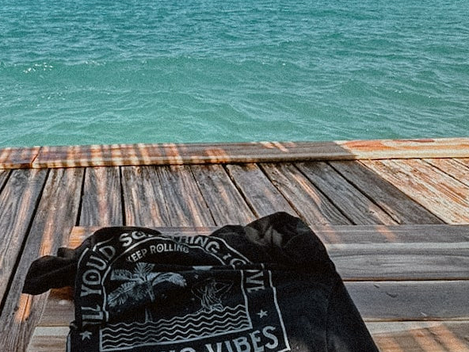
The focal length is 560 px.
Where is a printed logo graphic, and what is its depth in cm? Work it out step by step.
Position in the image: (170, 315)
Endpoints: (70, 332), (276, 297)
Apparent size = sqrt((276 - 70)^2 + (332 - 297)^2) = 209 px
True size ≈ 30.2 cm
Distance = focal length * true size / apparent size = 560 * 30.2 / 209 = 80.9 cm
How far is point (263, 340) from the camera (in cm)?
77.4
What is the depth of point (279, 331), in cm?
78.1
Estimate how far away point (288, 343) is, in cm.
76.9
